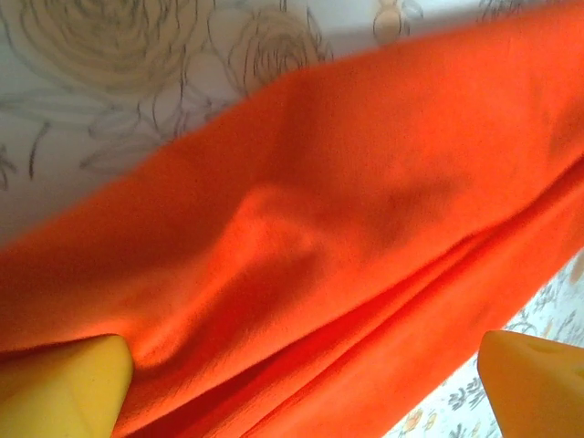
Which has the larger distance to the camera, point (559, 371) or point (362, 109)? I'd go with point (362, 109).
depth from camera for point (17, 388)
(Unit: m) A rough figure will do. 0.07 m, roughly.
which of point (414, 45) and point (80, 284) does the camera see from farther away It would be point (414, 45).
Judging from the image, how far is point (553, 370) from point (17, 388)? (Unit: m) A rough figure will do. About 0.10 m, straight-line.
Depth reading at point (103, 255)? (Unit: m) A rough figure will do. Estimated at 0.08 m.
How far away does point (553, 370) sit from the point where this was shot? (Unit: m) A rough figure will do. Its depth is about 0.07 m.
